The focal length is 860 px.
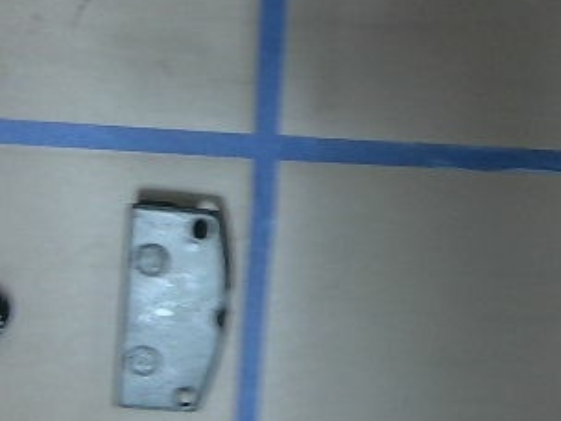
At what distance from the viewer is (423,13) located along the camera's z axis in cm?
31.6

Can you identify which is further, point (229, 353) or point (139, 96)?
point (229, 353)

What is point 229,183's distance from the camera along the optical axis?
13.44 inches

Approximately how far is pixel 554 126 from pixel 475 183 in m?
0.04

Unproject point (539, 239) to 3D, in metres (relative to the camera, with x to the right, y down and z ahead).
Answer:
(0.106, 0.012, 0.347)

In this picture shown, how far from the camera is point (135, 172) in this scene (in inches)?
13.41

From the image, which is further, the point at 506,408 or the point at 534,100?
the point at 506,408

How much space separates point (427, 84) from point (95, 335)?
0.17 metres

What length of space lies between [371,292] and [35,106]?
0.15 meters

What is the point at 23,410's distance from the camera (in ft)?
1.24

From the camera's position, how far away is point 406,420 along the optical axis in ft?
1.24

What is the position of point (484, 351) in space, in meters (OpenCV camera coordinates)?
(0.087, 0.060, 0.365)

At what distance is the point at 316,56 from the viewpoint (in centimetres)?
32.3

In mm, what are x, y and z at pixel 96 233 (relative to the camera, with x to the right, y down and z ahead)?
(-73, 9, 350)

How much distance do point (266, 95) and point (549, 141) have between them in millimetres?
113

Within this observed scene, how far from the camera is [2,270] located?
1.168ft

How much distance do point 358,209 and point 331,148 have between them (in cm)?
2.8

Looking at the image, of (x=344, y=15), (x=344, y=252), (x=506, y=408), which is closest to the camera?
(x=344, y=15)

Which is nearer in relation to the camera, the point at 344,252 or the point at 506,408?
the point at 344,252

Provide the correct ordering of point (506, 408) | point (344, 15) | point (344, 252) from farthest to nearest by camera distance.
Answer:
point (506, 408) → point (344, 252) → point (344, 15)

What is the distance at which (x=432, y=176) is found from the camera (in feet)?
1.11

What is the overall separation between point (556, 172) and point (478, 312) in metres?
0.07

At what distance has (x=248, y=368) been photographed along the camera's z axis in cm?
37.0
